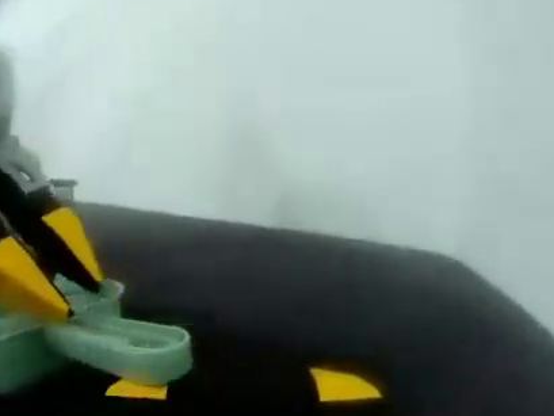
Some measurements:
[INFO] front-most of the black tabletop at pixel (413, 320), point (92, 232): the black tabletop at pixel (413, 320)
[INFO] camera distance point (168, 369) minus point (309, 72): -52.0 cm
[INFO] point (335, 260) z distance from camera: 40.7 cm
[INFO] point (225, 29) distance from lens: 61.9 cm
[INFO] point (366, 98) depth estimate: 57.4 cm
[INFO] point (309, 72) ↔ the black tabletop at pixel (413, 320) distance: 54.6 cm
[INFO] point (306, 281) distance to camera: 31.1 cm
